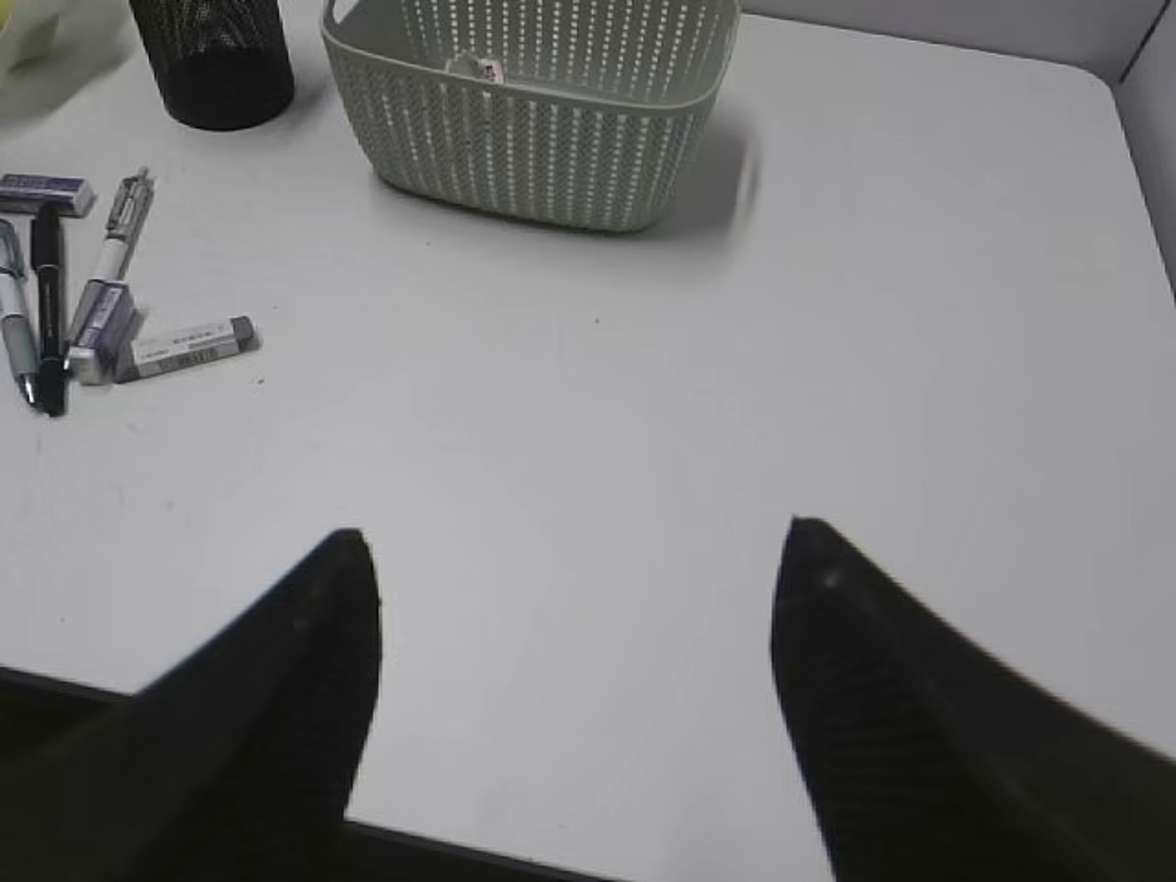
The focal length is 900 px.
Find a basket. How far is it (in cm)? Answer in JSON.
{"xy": [581, 142], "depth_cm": 44.9}
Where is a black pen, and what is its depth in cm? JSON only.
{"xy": [46, 228], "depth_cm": 47.0}
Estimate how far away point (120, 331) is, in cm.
43.6
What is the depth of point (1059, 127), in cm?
59.6
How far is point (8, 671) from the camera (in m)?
0.34
